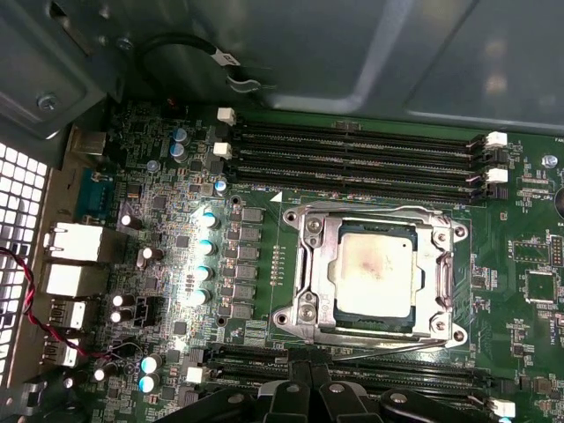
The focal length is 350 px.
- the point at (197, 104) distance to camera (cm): 20.8
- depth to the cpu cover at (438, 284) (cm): 18.3
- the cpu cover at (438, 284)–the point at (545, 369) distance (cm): 7.2
